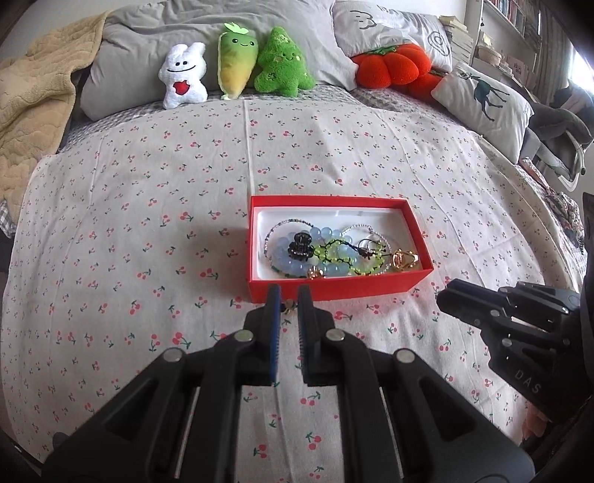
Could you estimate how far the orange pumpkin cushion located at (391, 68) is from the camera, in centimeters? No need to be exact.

about 56 cm

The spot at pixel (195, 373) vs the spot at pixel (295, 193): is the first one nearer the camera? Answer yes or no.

yes

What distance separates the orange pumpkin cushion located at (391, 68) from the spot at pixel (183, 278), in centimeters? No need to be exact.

about 83 cm

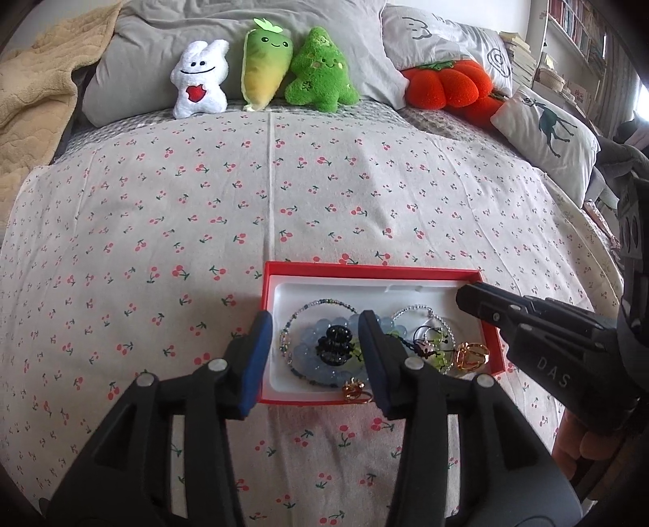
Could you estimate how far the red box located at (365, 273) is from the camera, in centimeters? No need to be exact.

about 18 cm

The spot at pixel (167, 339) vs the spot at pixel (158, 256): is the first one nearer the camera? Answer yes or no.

yes

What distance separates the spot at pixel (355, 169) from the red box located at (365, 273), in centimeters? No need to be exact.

about 18 cm

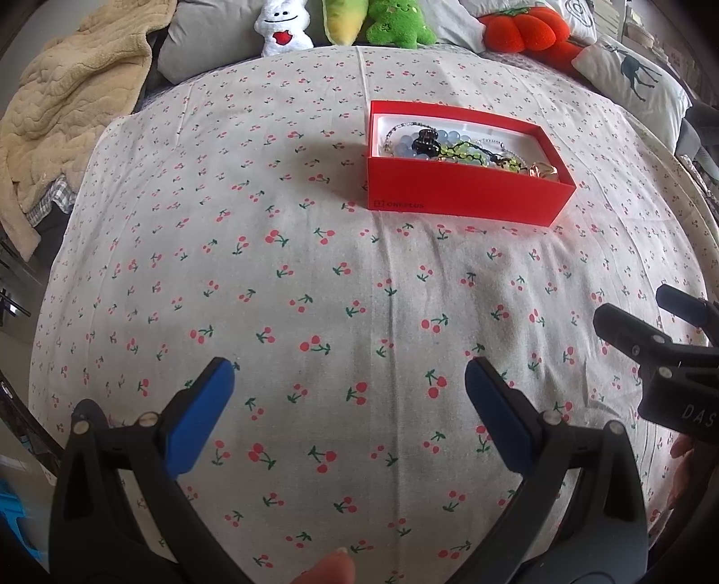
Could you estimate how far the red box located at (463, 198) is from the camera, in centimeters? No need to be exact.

about 20 cm

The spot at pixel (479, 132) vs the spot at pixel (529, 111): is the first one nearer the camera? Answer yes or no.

yes

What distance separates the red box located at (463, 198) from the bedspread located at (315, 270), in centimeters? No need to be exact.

about 13 cm

